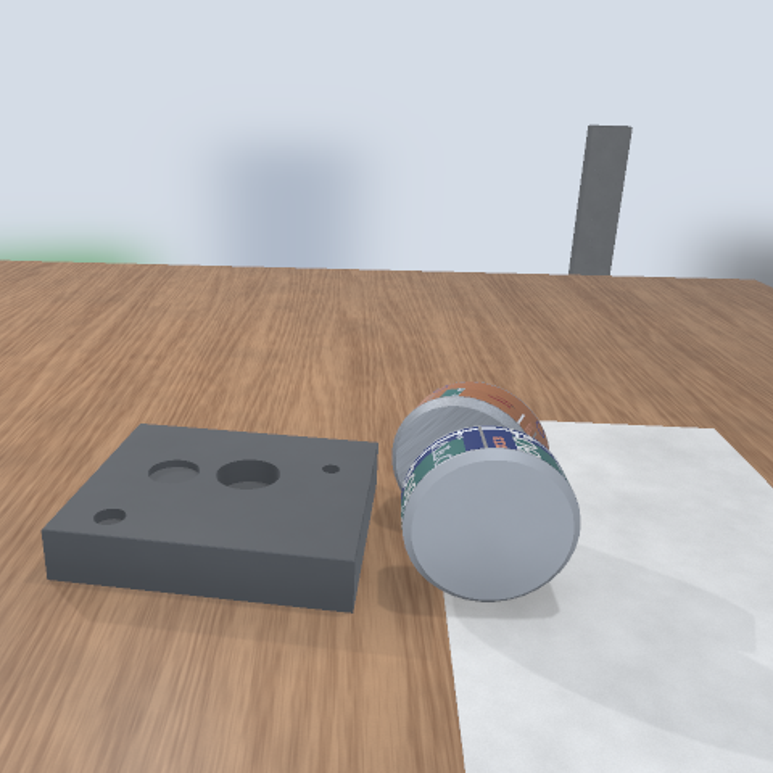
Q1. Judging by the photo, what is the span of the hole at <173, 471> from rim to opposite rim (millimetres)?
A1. 30

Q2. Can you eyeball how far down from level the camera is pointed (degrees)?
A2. 21

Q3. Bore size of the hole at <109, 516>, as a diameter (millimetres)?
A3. 17

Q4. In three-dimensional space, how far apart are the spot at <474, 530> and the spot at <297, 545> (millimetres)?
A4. 86

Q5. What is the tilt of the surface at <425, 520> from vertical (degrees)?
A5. 0

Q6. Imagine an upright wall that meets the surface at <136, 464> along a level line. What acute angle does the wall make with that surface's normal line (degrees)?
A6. 0

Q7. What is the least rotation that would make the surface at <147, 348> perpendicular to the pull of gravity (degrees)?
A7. 0

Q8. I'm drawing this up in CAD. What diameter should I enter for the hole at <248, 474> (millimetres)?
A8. 37

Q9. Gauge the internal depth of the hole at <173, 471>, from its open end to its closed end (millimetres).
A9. 5

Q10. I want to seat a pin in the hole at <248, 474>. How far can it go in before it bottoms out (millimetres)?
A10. 15

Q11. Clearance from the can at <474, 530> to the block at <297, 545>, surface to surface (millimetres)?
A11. 20

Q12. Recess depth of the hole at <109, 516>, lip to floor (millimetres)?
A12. 6

